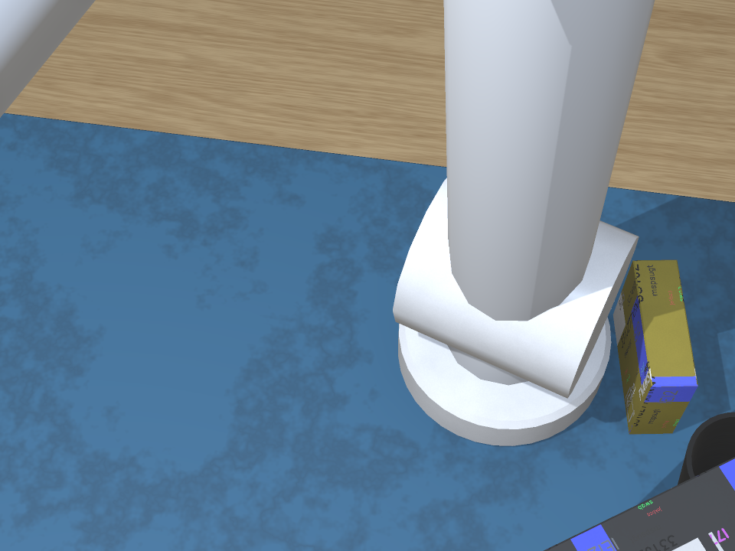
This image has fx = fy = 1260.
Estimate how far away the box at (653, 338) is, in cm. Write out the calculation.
Real size ≈ 11.3 cm
Opposite edges: (643, 260), (666, 433)
Size in pixels = √((666 - 643)² + (433 - 260)²) = 175 px
Distance = focal length · real size / size in pixels = 1260 · 11.3 / 175 = 81.4 cm
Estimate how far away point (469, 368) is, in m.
0.793
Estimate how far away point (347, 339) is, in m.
0.848
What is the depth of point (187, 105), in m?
2.044
